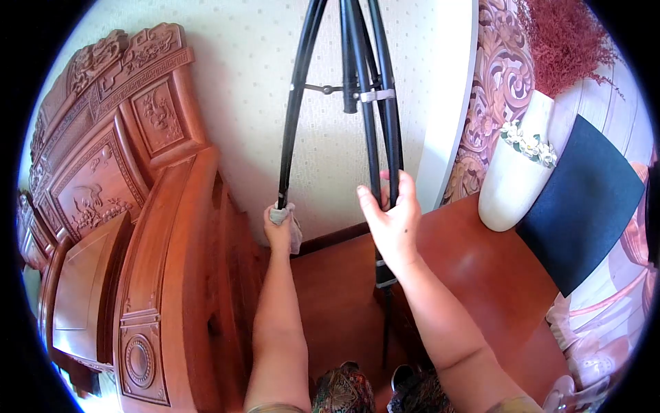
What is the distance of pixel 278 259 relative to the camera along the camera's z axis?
0.40 m

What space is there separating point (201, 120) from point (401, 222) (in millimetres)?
542

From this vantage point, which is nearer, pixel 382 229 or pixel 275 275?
pixel 382 229

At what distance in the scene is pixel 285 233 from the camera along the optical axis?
1.516 feet

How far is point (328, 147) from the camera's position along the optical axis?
699mm

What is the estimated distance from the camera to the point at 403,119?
2.460ft

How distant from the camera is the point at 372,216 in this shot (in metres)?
0.26

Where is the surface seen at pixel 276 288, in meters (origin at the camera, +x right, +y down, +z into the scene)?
(-0.114, 0.129, 0.343)

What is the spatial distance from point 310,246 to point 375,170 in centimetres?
77.8

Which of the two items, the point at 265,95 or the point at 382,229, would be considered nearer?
the point at 382,229

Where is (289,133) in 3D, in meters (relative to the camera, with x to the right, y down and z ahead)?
(-0.087, -0.136, 0.331)

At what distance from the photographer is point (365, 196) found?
0.26m

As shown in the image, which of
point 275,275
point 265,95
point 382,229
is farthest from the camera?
point 265,95

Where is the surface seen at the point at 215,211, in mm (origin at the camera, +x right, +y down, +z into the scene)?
(-286, -7, 420)

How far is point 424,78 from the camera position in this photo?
0.64 m

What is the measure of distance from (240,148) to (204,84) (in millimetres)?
237

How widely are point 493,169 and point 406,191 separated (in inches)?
14.42

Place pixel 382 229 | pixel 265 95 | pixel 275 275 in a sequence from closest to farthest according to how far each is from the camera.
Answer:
pixel 382 229
pixel 275 275
pixel 265 95

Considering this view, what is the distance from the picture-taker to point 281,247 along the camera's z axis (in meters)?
0.43

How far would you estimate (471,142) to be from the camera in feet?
2.28

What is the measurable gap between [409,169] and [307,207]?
0.48m

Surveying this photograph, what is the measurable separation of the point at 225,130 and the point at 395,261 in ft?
1.87
